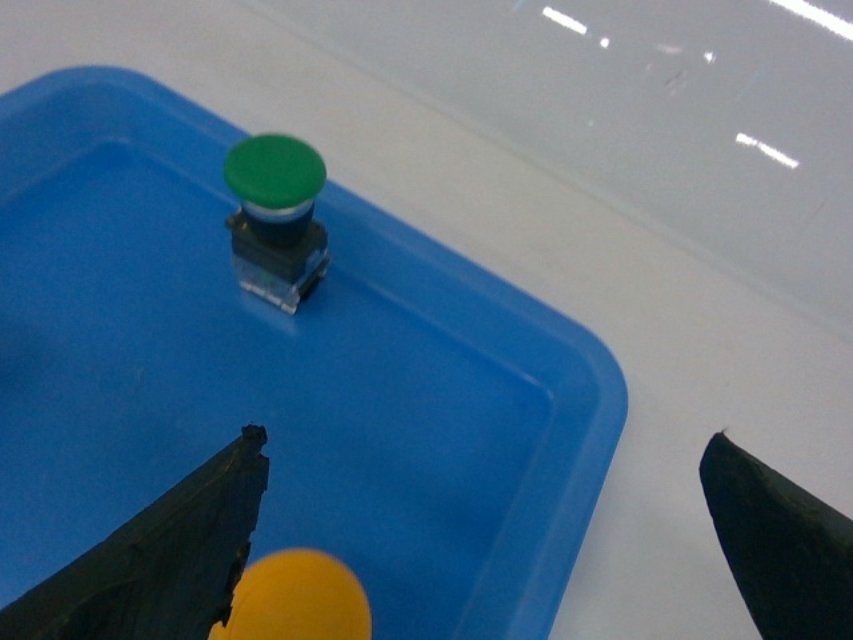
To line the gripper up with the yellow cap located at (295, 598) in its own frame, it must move 1.9 inches down.
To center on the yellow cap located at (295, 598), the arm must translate left.
